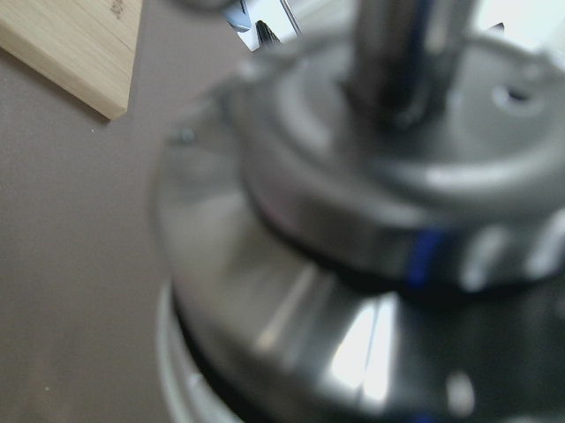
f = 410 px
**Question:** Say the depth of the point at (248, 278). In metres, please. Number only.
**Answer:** 0.177

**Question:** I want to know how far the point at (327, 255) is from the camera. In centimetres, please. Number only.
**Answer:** 21.0

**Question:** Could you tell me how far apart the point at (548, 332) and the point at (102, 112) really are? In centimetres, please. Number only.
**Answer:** 30.3

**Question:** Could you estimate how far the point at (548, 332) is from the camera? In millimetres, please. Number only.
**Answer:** 184

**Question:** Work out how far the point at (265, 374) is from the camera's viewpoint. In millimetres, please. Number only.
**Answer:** 151

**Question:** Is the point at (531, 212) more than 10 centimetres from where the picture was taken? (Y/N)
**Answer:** Y

